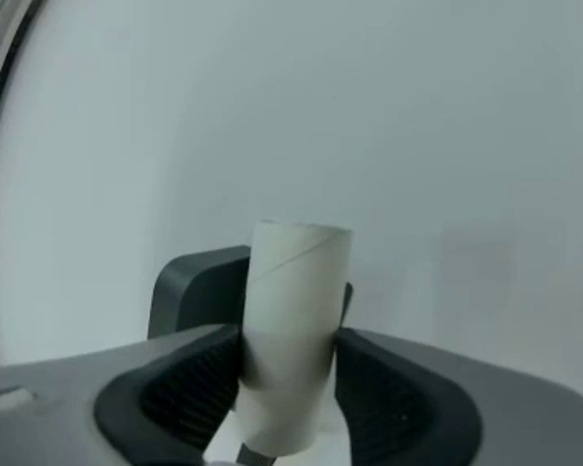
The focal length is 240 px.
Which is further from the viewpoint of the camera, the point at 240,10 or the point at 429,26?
the point at 240,10

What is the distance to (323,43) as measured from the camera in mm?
176

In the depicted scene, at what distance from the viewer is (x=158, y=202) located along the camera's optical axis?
23.9 cm

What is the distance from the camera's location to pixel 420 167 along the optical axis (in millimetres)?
164

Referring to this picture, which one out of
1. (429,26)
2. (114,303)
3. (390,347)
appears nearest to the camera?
(390,347)

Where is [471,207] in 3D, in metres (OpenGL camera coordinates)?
(0.131, 0.016, -0.156)

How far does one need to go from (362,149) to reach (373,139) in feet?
0.04

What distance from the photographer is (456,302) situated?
0.16 m

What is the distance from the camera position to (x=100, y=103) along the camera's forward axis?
0.27 m

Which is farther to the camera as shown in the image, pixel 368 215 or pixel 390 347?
pixel 368 215

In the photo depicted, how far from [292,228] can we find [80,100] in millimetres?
437

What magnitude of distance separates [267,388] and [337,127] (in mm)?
176

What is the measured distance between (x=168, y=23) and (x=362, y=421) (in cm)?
40.8

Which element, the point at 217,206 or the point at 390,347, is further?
the point at 217,206

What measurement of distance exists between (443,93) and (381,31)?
2.93 inches

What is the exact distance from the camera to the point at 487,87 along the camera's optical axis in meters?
0.14

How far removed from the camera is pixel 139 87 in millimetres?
243

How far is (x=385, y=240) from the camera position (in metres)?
0.18

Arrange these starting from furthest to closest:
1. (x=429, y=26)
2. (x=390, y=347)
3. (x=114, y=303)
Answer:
(x=114, y=303), (x=429, y=26), (x=390, y=347)

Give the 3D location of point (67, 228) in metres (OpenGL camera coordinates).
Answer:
(-0.340, -0.002, -0.299)

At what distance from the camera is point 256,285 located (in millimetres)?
92

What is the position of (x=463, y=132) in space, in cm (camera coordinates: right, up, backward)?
(12.8, 7.2, -15.2)

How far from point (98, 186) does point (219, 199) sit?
197 mm
